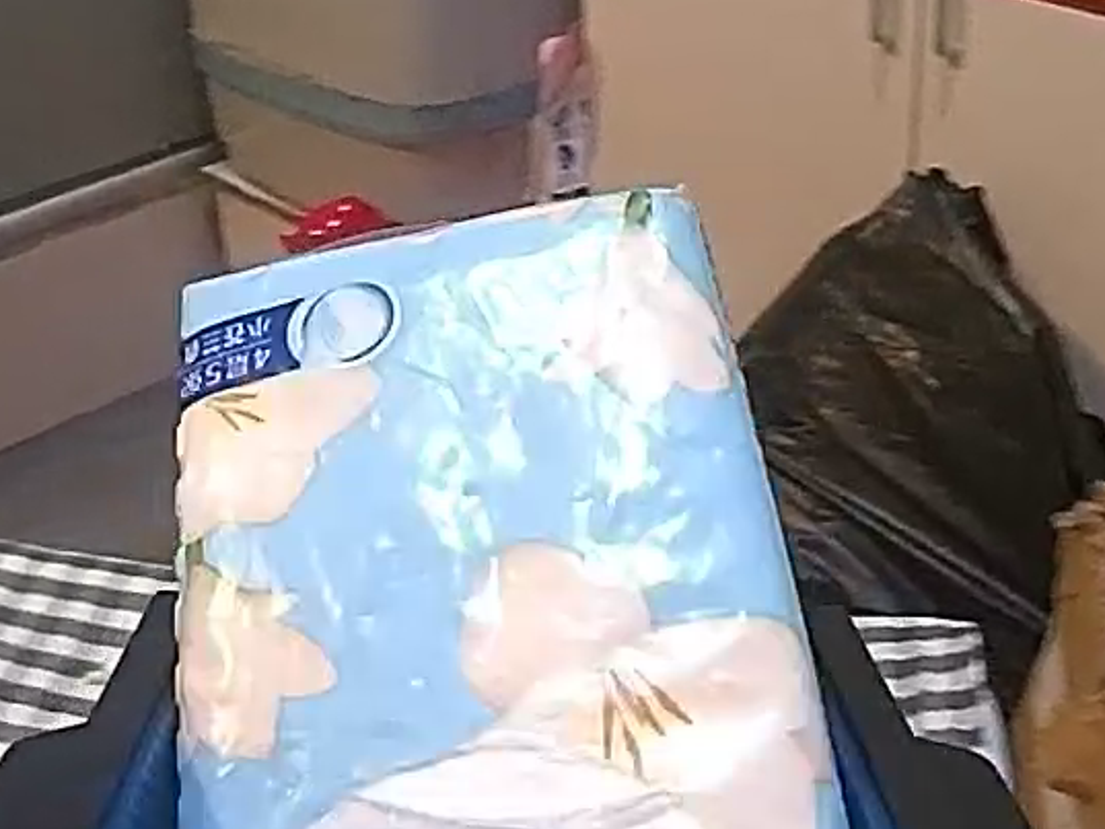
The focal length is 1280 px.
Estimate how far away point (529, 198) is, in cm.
123.2
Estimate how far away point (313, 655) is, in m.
0.097
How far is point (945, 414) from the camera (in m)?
0.804
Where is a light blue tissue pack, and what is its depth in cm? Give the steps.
Location: (505, 605)
Opposite edges: (177, 697), (794, 570)
Apparent size = sqrt((794 - 177)**2 + (697 - 570)**2) = 630 px
Real size ~ 5.0 cm
Depth = focal length * real size / apparent size = 1280 * 5.0 / 630 = 10.2 cm
